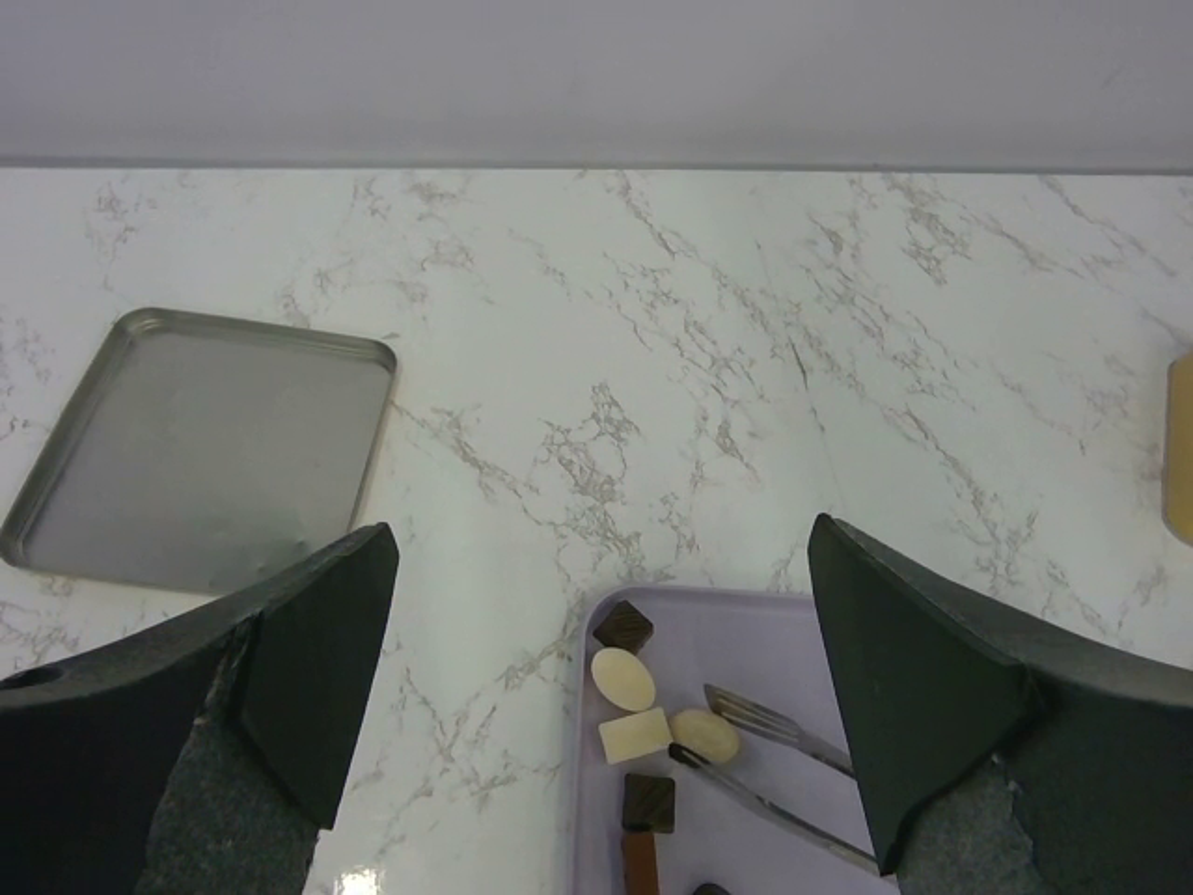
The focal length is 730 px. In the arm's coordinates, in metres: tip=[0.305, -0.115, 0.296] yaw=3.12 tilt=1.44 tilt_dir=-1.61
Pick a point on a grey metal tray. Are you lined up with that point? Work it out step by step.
Grey metal tray: pixel (209, 452)
Where the gripper would land if it went straight down: (535, 766)
Error right in the picture ≈ -0.212 m
Error up in the picture ≈ 0.176 m
Picture right, in the arm's axes = (cos(yaw), sin(yaw)) = (cos(3.12), sin(3.12)) = (-1.000, 0.022)
Picture up, in the arm's axes = (-sin(yaw), cos(yaw)) = (-0.022, -1.000)
Move = error right × picture right + error up × picture up = -0.212 × (-1.000, 0.022) + 0.176 × (-0.022, -1.000) = (0.208, -0.181) m
Goal = tip + move = (0.305, -0.115) + (0.208, -0.181) = (0.513, -0.296) m
Distance to move = √(0.208² + (-0.181)²) = 0.276 m
Lined up (within 0.02 m)? 0.276 ≥ 0.02, so no
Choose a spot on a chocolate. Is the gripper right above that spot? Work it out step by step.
Chocolate: pixel (647, 797)
Where the gripper would land if it went straight down: (535, 766)
Error right in the picture ≈ 0.057 m
Error up in the picture ≈ -0.016 m
Picture right, in the arm's axes = (cos(yaw), sin(yaw)) = (cos(3.12), sin(3.12)) = (-1.000, 0.022)
Picture up, in the arm's axes = (-sin(yaw), cos(yaw)) = (-0.022, -1.000)
Move = error right × picture right + error up × picture up = 0.057 × (-1.000, 0.022) + (-0.016) × (-0.022, -1.000) = (-0.057, 0.017) m
Goal = tip + move = (0.305, -0.115) + (-0.057, 0.017) = (0.248, -0.098) m
Distance to move = √((-0.057)² + 0.017²) = 0.059 m
Lined up (within 0.02 m)? 0.059 ≥ 0.02, so no
